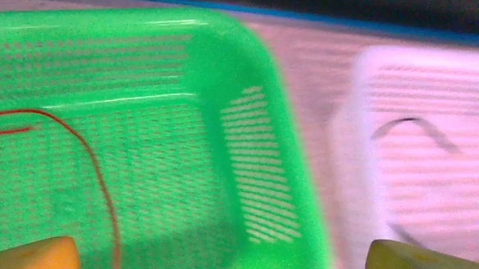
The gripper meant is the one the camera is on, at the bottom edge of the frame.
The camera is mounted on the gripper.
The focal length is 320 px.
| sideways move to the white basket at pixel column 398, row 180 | Right: 21.0 centimeters. |
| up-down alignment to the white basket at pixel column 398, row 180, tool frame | Down: 14.1 centimeters. |
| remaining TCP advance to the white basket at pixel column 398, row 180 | 24.9 centimeters. |
